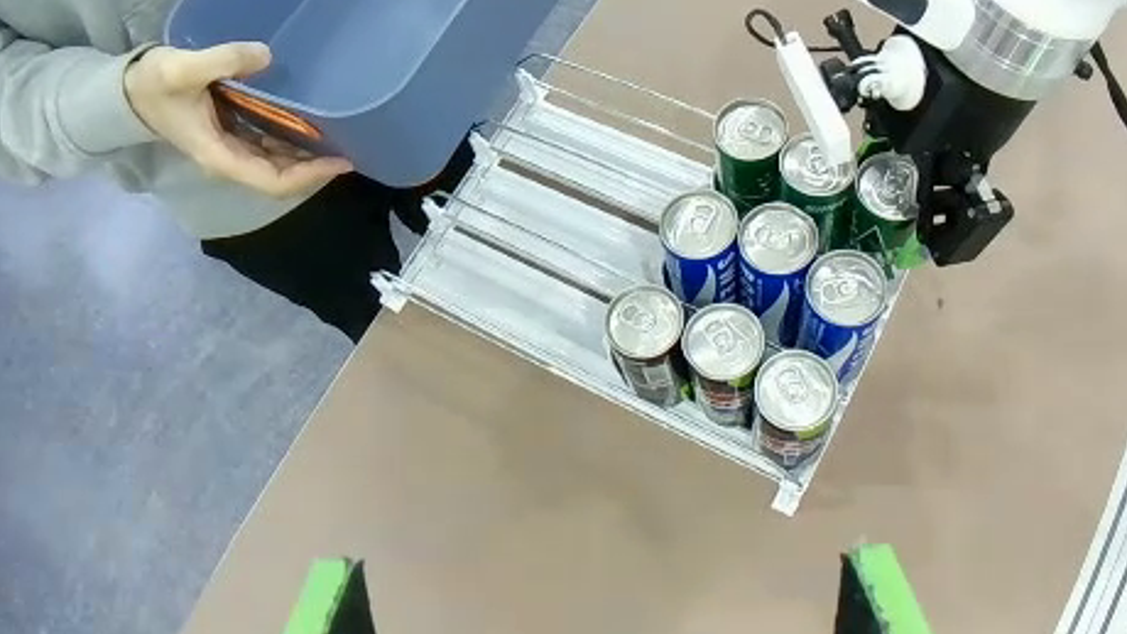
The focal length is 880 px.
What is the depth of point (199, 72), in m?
0.454
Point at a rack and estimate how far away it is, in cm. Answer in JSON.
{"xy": [545, 233], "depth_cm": 73.2}
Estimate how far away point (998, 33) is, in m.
0.385
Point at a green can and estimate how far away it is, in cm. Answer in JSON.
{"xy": [753, 128], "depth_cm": 58.8}
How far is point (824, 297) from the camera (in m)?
0.530
